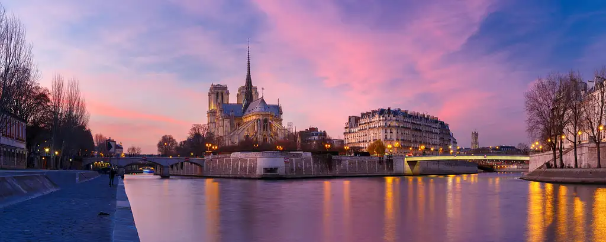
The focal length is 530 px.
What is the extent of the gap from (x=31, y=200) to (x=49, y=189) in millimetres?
7563

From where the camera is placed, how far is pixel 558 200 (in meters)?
31.1

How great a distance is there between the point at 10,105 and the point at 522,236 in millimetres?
37031

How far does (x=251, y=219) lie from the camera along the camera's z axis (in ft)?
70.6

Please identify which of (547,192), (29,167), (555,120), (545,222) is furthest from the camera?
(29,167)

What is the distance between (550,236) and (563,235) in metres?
0.41

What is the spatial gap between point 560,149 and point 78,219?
5876 centimetres

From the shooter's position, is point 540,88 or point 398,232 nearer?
point 398,232

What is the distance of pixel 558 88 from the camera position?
57.0m

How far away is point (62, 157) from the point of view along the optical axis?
236 ft

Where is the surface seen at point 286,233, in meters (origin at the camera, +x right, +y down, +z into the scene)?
(-0.53, 3.67, 17.31)

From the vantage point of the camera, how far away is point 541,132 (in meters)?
59.8

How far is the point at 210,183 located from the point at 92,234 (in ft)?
170

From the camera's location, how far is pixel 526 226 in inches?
736

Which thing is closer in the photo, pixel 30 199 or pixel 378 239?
pixel 378 239

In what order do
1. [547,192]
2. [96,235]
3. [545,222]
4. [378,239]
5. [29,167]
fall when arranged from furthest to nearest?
[29,167] → [547,192] → [545,222] → [378,239] → [96,235]

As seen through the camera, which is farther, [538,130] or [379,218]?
[538,130]

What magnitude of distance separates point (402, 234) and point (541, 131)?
49121 mm

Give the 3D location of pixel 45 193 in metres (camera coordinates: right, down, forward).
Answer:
(-12.31, 3.49, 25.38)

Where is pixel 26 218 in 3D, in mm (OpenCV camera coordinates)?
(-7236, 2567, 13930)

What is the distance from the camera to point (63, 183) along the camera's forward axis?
3694 centimetres

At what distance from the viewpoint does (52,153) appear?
59500mm

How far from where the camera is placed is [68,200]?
21.2 meters
